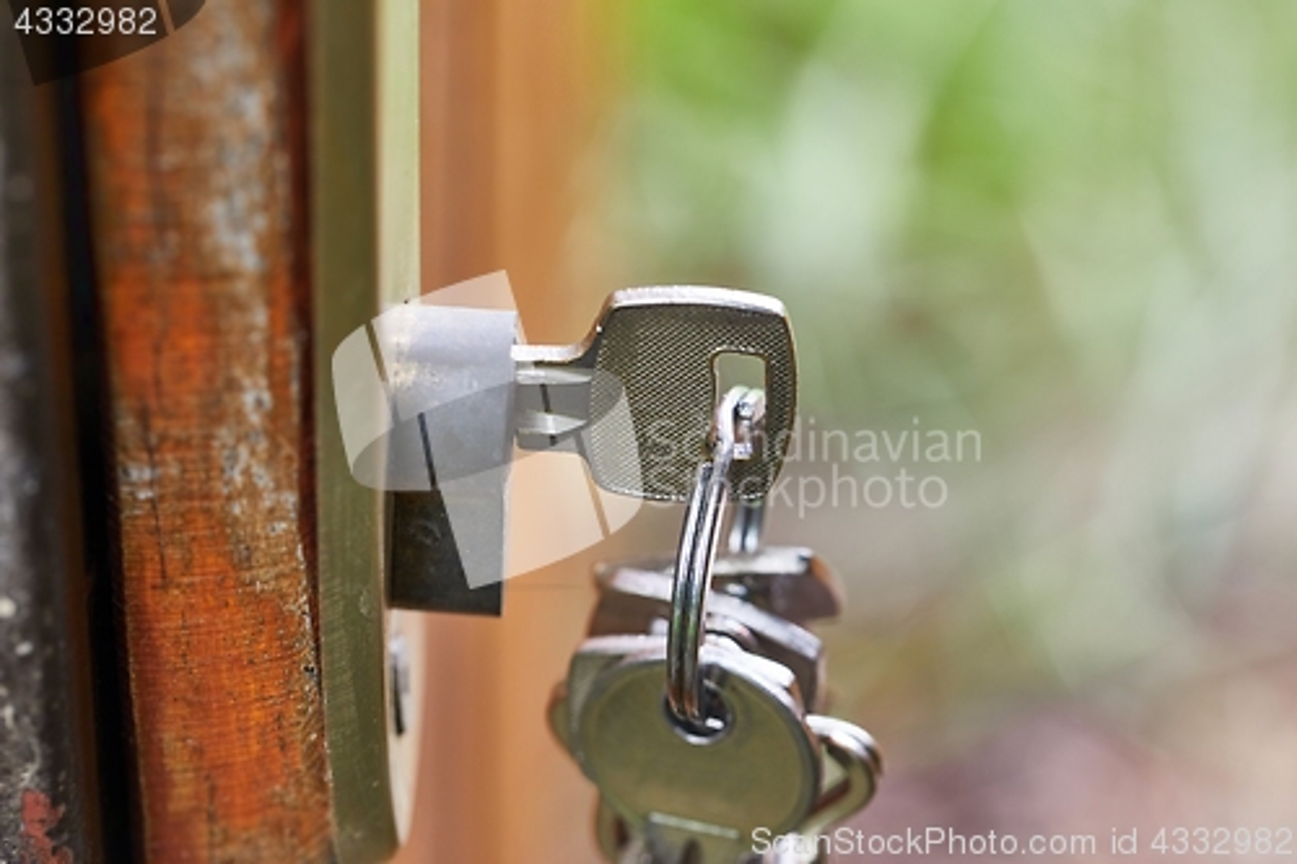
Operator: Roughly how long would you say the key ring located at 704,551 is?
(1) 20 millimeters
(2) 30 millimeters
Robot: 2
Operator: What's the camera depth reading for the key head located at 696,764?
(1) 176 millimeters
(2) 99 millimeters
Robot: 1
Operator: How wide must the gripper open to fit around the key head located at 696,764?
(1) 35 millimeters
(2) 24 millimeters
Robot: 2
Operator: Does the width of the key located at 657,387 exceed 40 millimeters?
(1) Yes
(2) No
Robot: 2
